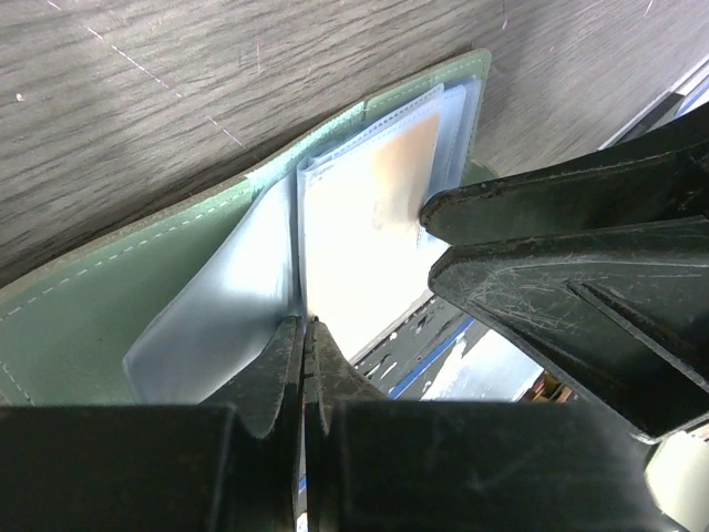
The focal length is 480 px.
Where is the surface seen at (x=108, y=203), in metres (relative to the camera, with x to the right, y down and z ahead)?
(-0.046, -0.012, 0.085)

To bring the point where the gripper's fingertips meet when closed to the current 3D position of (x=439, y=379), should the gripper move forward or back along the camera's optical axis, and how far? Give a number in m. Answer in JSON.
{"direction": "forward", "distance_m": 0.183}

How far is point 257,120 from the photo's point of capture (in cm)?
10.3

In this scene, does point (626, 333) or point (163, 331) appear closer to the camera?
point (163, 331)

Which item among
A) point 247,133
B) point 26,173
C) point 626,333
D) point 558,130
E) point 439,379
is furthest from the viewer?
point 439,379

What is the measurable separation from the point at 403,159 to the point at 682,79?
0.424m

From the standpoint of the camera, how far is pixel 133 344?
102 mm

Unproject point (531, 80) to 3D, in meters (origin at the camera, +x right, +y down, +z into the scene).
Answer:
(0.071, -0.076, 0.202)

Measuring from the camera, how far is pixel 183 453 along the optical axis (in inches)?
1.21

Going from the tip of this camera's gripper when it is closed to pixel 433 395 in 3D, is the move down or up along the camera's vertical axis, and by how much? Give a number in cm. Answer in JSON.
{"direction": "down", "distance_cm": 7.2}

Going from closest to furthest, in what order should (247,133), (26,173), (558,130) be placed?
(26,173), (247,133), (558,130)

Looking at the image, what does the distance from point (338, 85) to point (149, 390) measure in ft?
0.285

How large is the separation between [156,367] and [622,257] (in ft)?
0.381

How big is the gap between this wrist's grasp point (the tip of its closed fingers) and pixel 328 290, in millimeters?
14

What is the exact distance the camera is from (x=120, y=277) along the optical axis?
0.301ft

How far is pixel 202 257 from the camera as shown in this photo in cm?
10.6

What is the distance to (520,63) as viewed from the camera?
18.6 cm

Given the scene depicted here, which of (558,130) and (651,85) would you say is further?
(651,85)

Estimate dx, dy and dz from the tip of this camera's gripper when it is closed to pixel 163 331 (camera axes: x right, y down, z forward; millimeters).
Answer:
(-27, -4, -42)

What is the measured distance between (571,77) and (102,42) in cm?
22.3

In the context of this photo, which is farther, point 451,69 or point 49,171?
point 451,69

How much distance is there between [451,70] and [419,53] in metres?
0.017

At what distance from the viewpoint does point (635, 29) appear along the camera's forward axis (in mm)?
270

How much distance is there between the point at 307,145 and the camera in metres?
0.116

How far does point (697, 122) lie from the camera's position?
0.155m

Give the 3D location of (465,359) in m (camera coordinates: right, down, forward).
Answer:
(0.081, 0.069, 0.361)
